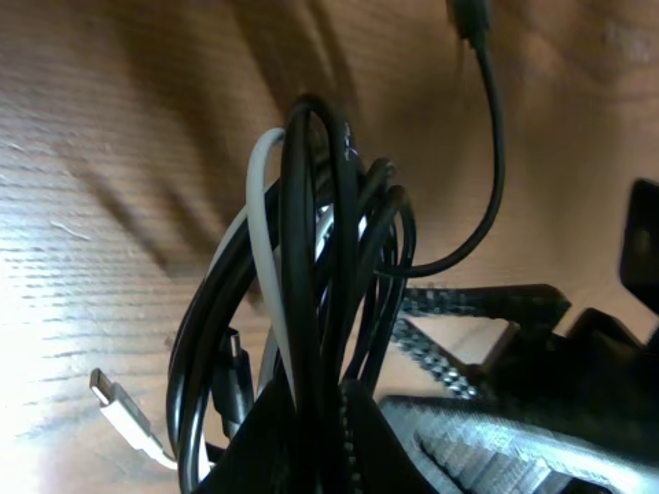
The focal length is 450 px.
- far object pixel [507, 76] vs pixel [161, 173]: Pixel [507, 76]
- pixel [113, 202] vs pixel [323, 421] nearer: Pixel [323, 421]
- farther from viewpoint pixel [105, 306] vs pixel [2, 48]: Pixel [105, 306]
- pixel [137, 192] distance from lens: 6.3 inches
